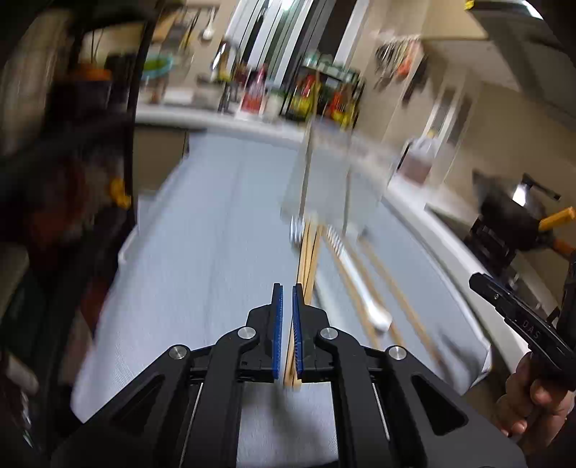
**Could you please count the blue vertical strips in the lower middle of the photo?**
Two

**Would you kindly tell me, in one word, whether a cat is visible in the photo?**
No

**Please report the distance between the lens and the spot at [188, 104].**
Approx. 97.7 centimetres.

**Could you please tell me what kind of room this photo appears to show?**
A kitchen

